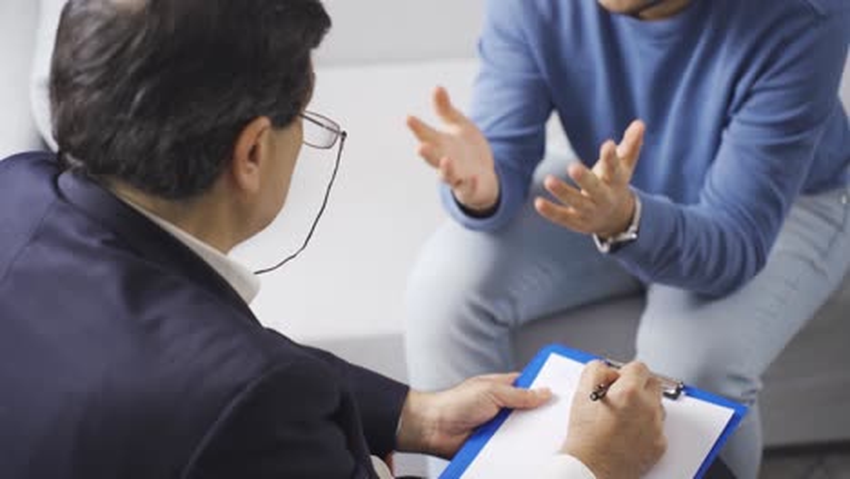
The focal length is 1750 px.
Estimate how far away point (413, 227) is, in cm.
221.8
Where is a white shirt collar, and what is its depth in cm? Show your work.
Location: (209, 256)
Edge pixels: (118, 196), (258, 293)
Size in pixels = √((258 - 118)² + (293 - 196)²) = 170 px
Real size ≈ 15.0 cm
Depth = focal length × real size / size in pixels = 1750 × 15.0 / 170 = 154.4 cm
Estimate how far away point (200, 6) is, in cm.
141.4
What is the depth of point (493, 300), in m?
2.02
